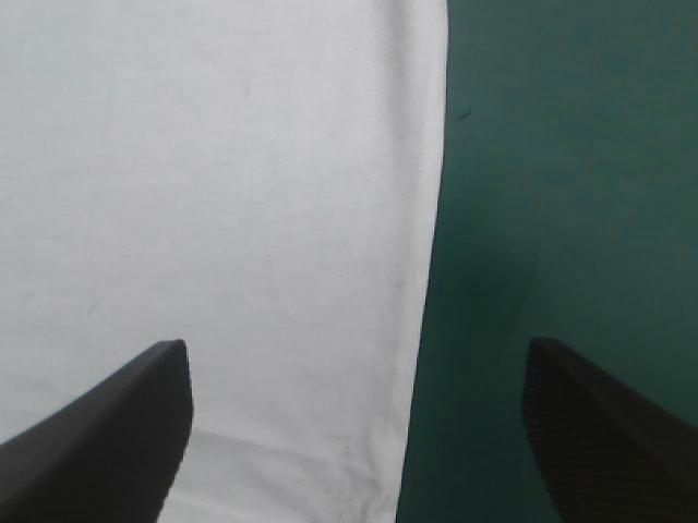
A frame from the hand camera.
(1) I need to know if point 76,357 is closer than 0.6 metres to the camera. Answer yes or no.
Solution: Yes
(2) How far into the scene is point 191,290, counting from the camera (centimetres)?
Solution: About 24.5 centimetres
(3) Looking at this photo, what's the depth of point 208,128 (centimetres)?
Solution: About 23.8 centimetres
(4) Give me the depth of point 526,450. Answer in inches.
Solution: About 9.1 inches
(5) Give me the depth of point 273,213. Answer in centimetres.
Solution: About 23.7 centimetres
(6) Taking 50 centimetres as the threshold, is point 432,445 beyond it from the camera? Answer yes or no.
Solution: No
